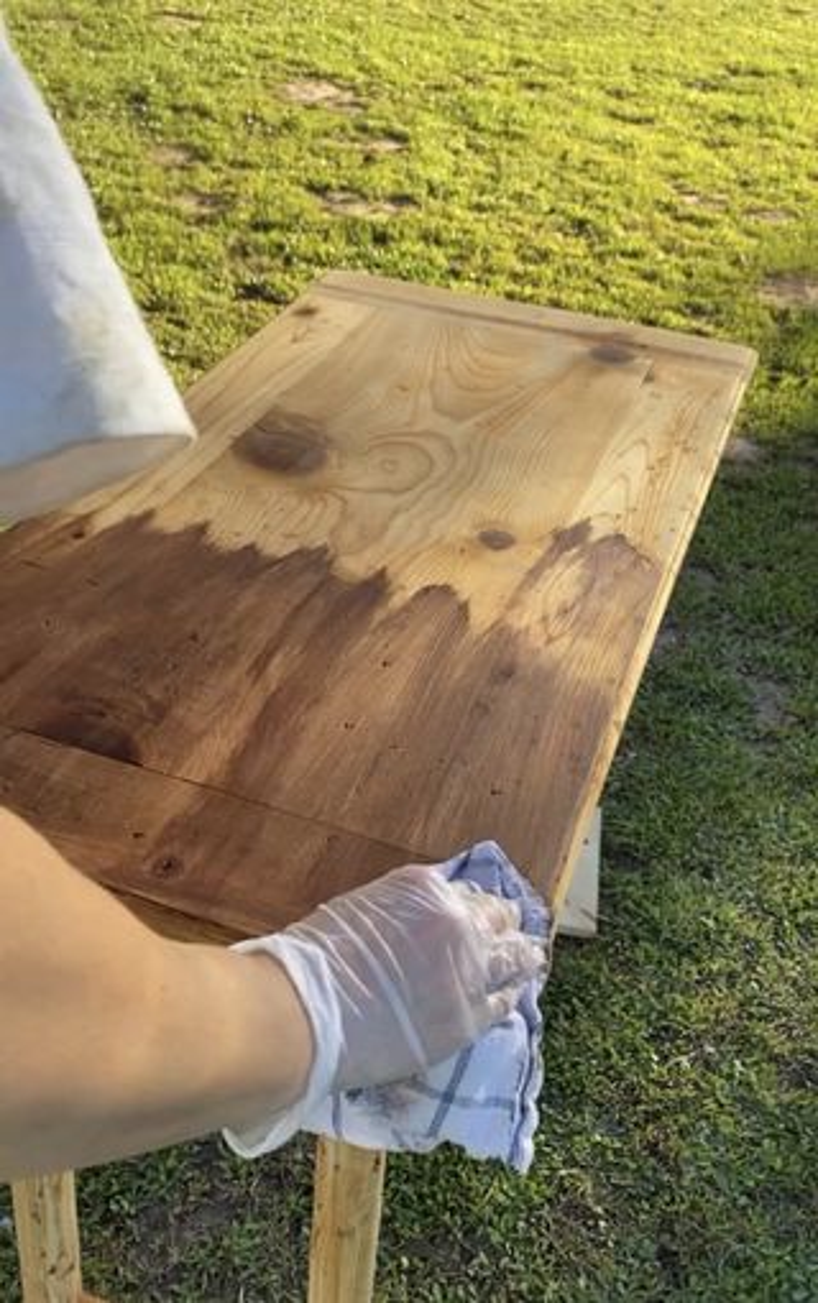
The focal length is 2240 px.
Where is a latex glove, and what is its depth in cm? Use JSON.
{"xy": [397, 982], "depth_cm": 111.1}
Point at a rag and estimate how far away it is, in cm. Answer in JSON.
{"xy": [463, 1079], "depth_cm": 112.0}
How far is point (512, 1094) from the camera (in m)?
1.122
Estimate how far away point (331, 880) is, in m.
1.149
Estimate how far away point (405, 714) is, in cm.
126.2
